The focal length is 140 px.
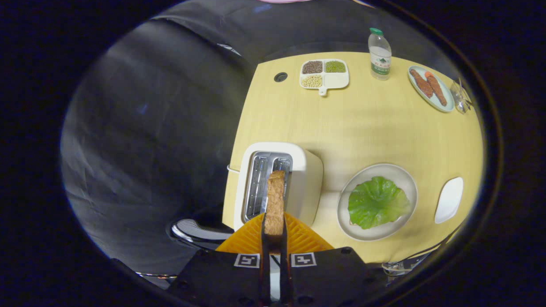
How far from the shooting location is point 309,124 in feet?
1.298

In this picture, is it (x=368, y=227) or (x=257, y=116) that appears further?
(x=257, y=116)

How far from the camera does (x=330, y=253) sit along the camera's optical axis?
0.195 ft

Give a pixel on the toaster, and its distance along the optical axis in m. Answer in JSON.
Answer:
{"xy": [307, 176], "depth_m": 0.209}

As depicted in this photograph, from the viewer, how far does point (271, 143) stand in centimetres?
24.0

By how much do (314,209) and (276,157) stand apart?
18.5cm

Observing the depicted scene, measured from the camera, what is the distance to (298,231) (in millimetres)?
99

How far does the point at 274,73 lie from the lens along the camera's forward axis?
1.673 ft

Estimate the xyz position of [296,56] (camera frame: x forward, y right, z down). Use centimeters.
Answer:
(47.6, 9.7, -47.8)

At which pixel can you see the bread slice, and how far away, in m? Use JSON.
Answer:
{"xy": [275, 200], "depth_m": 0.124}

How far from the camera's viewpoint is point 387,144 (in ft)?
0.912

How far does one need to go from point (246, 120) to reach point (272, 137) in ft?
0.483

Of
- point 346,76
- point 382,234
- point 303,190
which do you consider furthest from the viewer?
point 346,76

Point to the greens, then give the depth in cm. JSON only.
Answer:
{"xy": [377, 202], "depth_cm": 24.4}

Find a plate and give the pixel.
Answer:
[404, 176]

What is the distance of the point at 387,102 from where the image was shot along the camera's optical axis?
284mm

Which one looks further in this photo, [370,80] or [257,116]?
[257,116]

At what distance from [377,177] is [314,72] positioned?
1.341ft

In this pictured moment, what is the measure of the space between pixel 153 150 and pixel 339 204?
0.697 metres

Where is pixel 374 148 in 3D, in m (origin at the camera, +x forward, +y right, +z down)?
(0.296, 0.249, -0.018)

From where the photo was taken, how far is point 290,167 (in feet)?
0.728
